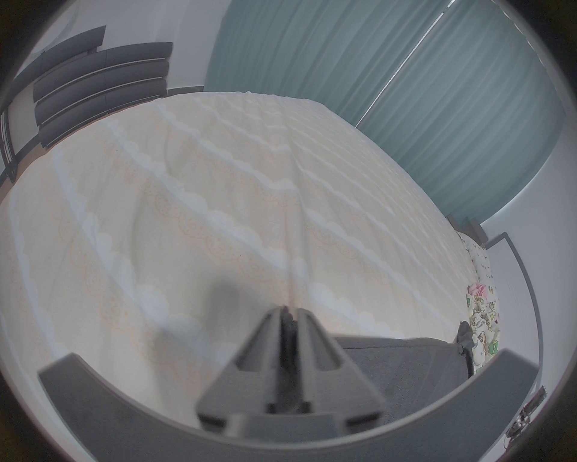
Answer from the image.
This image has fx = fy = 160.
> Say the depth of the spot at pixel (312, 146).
Approximately 11.5 inches
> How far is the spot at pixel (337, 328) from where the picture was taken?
Approximately 4.3 inches
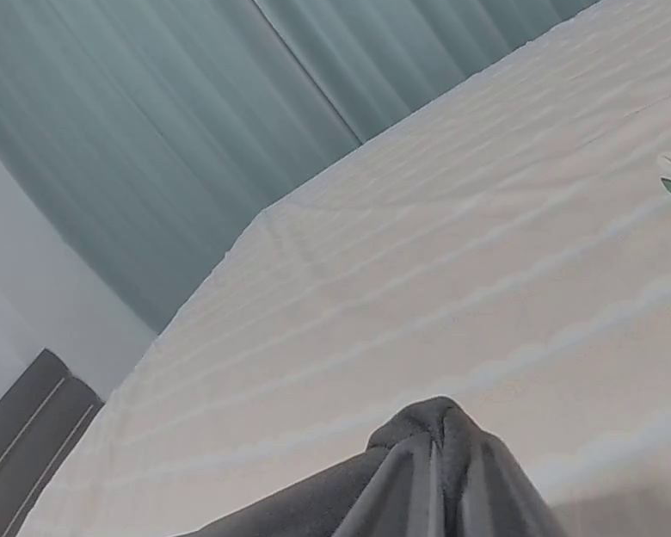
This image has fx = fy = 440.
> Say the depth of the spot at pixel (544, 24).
Approximately 44.6 inches
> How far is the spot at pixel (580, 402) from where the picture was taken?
Approximately 7.7 inches
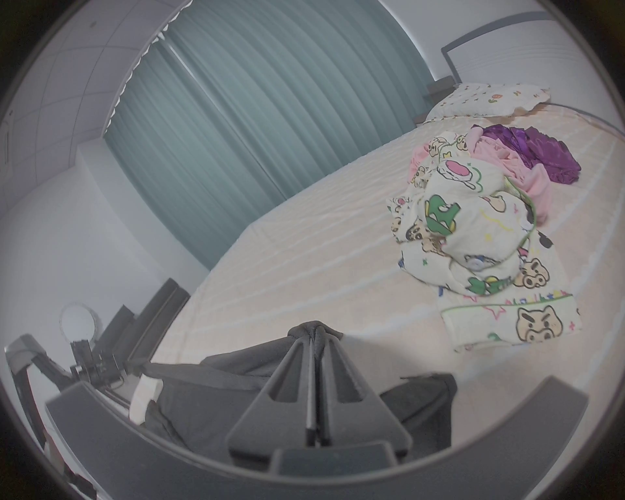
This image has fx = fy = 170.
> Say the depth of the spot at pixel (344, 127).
Approximately 45.6 inches
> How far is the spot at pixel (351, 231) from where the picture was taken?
Approximately 14.3 inches
